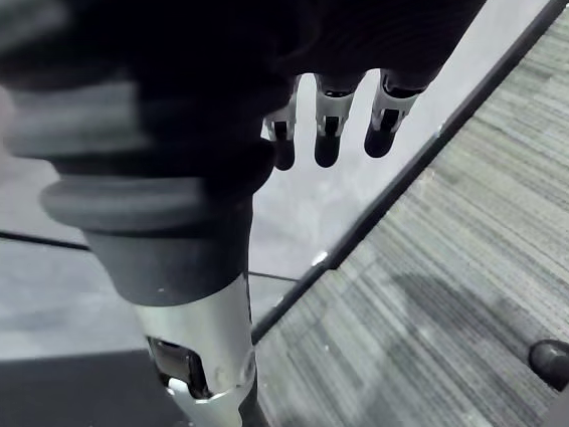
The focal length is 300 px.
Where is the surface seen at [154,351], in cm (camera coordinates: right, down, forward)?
(-2.7, 2.8, 6.1)

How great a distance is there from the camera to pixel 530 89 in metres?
0.573

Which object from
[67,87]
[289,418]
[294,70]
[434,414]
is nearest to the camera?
[67,87]

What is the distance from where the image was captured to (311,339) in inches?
27.52

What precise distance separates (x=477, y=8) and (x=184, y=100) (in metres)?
0.066

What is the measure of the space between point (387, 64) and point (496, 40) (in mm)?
616

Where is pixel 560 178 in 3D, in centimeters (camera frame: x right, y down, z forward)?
(46.6, -5.9, 51.5)

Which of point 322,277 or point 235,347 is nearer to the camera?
point 235,347

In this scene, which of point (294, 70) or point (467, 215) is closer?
point (294, 70)

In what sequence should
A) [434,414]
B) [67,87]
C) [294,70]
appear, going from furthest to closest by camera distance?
[434,414] → [294,70] → [67,87]

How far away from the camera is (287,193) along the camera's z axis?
1.563ft

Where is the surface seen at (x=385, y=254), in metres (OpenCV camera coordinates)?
(0.215, 0.089, 0.650)

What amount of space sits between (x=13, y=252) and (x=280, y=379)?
60.8cm

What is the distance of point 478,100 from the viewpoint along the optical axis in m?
0.607

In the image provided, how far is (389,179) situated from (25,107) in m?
0.638

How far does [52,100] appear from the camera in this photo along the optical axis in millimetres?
42

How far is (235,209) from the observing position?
0.055 m

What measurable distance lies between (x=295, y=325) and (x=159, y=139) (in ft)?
2.458

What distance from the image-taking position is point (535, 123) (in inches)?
21.88

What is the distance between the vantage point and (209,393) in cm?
6.8

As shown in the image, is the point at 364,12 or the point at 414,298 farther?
the point at 414,298

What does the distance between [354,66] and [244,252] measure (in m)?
0.049

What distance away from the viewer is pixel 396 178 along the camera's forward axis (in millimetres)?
639
